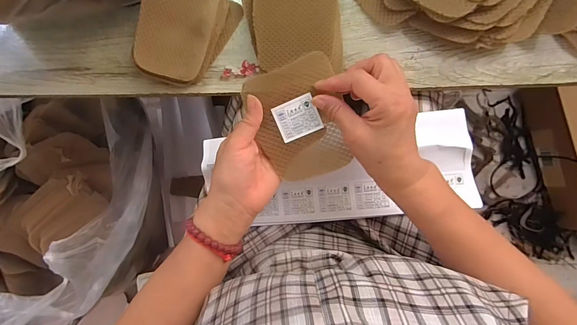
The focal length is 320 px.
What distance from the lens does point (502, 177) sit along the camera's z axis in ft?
2.99

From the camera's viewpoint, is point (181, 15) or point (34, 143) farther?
point (34, 143)

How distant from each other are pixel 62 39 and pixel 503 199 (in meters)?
1.03

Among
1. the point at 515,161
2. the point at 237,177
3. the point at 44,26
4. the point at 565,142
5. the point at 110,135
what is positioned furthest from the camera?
the point at 515,161

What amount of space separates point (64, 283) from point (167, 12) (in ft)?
1.70

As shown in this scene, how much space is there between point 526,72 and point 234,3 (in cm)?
36.6

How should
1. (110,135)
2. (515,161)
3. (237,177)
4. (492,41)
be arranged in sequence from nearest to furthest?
1. (237,177)
2. (492,41)
3. (110,135)
4. (515,161)

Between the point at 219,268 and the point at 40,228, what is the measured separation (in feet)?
1.44

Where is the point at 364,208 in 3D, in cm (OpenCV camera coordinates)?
(9.1, 5.5, 41.1)

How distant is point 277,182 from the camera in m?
0.35

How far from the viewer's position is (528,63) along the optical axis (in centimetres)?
40.0

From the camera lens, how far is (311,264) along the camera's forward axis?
346mm

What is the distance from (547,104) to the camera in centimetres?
84.0

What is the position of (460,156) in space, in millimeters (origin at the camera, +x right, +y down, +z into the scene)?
(203, -8, 409)

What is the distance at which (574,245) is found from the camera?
89.4cm

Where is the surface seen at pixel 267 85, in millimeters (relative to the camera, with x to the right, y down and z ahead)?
(-23, -80, 329)

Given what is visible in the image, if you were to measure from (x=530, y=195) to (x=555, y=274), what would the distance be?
200 mm

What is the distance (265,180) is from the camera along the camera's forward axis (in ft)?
1.12

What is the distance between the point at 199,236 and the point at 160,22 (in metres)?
0.27

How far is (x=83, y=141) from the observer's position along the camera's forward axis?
22.87 inches

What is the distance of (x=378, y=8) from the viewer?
0.40 metres

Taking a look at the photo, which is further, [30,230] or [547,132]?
[547,132]

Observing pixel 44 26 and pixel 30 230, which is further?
pixel 30 230
